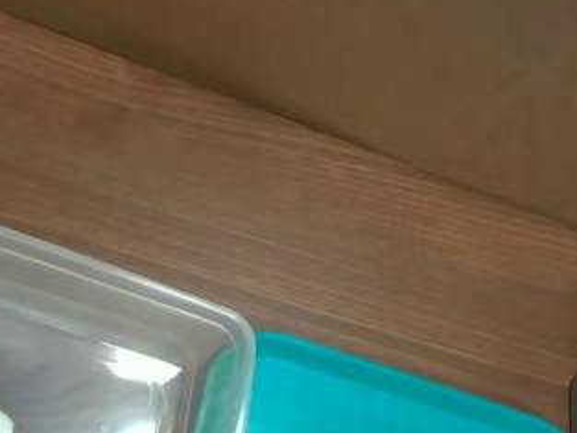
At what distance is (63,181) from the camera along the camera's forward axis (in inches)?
16.76

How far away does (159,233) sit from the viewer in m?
0.44

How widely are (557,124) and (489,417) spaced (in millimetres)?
228

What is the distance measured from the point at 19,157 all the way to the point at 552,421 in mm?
466

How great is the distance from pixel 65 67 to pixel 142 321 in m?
0.23

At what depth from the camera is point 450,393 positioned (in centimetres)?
46.0

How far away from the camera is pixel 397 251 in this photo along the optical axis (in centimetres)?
51.6

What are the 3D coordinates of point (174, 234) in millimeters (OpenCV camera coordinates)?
(-86, 14, 442)

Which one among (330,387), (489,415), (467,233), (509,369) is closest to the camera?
(330,387)

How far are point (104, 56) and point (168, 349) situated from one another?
0.833 feet

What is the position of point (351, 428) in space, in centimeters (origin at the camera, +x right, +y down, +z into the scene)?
(4.4, 15.1, 42.8)

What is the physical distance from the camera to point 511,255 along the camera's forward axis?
563 millimetres

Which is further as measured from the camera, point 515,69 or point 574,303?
point 574,303

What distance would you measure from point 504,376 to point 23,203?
1.311 ft

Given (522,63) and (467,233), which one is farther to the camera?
(467,233)

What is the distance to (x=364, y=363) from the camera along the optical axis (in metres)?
0.44

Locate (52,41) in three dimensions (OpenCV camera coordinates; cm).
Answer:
(-19.1, -14.2, 47.2)

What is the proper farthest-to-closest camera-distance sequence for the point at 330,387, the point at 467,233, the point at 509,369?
the point at 467,233, the point at 509,369, the point at 330,387

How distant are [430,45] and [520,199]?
0.21m

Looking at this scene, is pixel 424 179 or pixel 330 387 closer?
pixel 330 387

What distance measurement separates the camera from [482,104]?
0.48m

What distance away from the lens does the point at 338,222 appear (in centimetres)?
50.5

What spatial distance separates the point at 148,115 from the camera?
0.48 metres
